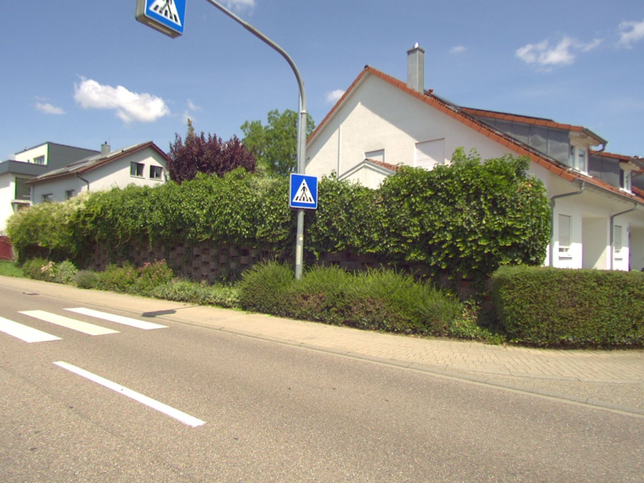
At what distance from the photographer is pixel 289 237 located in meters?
10.9

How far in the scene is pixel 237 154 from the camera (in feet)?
60.7

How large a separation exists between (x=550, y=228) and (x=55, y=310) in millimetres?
11015

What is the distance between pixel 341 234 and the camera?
9.95 meters

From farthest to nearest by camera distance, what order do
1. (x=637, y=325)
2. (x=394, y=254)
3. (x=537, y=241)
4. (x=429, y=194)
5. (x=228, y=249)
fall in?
1. (x=228, y=249)
2. (x=394, y=254)
3. (x=429, y=194)
4. (x=537, y=241)
5. (x=637, y=325)

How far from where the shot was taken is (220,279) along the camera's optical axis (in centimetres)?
1287

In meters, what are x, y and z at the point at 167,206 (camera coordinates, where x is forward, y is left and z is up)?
(13.47, 4.86, 1.09)

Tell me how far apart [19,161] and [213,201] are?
204 ft

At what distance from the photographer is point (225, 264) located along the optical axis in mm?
12865

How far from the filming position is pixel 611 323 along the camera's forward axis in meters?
7.16

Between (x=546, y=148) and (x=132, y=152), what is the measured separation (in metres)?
32.3

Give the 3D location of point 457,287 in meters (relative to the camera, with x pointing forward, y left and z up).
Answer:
(8.65, -2.57, -0.85)

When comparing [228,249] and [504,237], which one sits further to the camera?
[228,249]

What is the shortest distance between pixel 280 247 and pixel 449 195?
448 centimetres

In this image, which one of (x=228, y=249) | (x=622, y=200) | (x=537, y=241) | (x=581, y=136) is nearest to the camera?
(x=537, y=241)

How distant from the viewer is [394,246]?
9.14 meters

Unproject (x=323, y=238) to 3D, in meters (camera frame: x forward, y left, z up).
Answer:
(10.37, -0.01, 0.08)

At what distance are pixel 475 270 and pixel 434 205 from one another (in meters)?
1.39

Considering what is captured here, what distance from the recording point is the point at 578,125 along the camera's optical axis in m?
13.7

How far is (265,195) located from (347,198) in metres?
2.41

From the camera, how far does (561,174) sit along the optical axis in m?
12.6

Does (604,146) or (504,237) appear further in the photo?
(604,146)
